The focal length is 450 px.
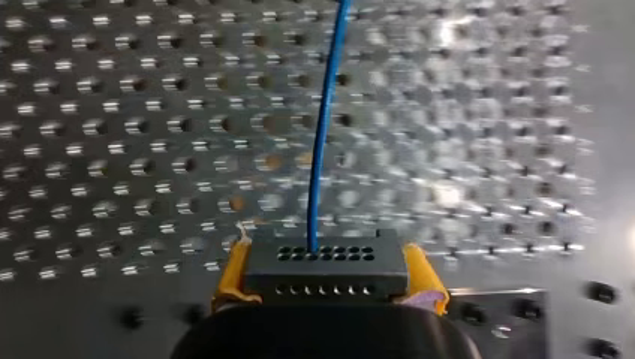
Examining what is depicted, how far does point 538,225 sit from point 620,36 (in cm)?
10.5

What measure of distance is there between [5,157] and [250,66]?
0.411 ft

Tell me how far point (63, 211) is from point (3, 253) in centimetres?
3.6

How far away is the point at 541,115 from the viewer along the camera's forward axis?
230mm

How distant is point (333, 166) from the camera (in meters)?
0.23

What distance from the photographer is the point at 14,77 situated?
214mm

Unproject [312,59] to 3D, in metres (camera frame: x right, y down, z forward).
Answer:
(-0.004, -0.065, 0.222)

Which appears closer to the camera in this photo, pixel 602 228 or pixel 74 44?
pixel 74 44

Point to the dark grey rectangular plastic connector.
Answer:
[327, 259]

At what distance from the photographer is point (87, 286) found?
223 millimetres

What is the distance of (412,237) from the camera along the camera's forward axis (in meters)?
0.23

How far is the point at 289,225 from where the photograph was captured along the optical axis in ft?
0.74

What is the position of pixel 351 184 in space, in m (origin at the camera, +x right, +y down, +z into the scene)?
(0.016, -0.004, 0.227)

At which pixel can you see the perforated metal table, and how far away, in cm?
(113, 112), 21.8 cm

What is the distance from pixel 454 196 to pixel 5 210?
22.1 cm

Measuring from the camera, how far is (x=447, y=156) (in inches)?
8.99

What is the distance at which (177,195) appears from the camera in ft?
0.73
